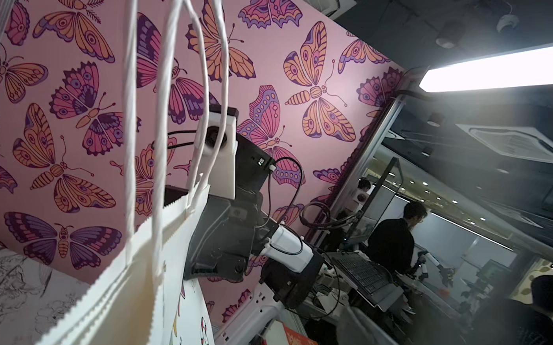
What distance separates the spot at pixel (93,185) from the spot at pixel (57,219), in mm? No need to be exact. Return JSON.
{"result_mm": 143}
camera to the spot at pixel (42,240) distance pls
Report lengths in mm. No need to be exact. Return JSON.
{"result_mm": 643}
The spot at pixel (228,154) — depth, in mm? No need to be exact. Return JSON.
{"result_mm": 240}
